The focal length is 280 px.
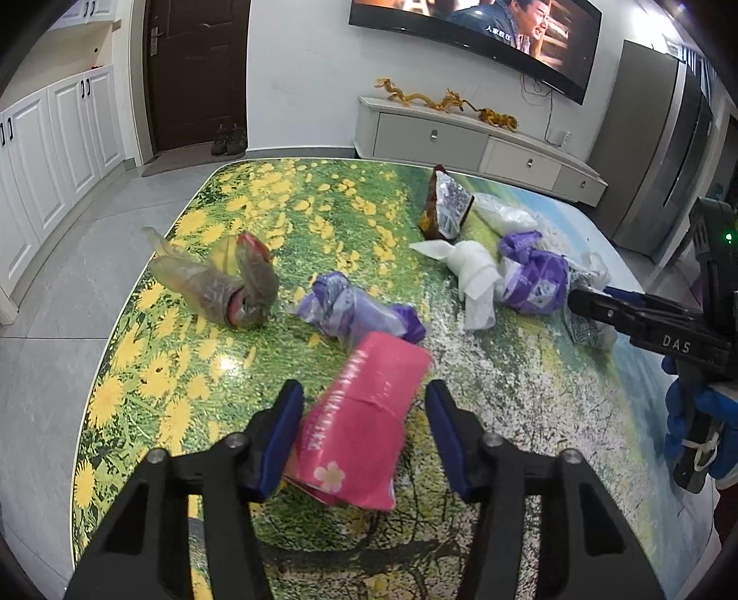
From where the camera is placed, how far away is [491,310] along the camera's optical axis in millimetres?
172

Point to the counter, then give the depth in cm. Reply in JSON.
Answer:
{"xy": [194, 369], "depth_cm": 13.4}

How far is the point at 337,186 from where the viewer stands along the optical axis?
0.277 metres

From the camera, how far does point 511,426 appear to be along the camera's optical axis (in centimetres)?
13.3

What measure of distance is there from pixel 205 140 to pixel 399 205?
2.233 meters

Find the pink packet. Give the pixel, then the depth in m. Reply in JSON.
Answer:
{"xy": [362, 427], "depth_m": 0.092}

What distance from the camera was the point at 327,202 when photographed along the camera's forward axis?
0.828 feet

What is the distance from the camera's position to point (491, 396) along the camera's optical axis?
0.145m

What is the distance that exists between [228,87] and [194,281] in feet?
7.125

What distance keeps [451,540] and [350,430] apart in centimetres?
7.8

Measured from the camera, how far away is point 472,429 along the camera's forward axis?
0.082 meters

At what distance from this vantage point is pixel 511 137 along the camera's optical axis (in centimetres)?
115.0

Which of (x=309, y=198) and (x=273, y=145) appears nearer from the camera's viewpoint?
(x=309, y=198)

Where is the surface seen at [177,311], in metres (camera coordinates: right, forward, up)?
(-0.123, 0.156, -0.001)

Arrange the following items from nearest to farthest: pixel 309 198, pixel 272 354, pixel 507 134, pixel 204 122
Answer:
pixel 272 354, pixel 309 198, pixel 507 134, pixel 204 122

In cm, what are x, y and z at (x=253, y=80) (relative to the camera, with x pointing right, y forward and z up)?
(-56.9, 100.4, 117.6)

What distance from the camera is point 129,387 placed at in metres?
0.117

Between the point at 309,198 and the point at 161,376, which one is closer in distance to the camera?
the point at 161,376

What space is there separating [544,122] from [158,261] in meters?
2.137
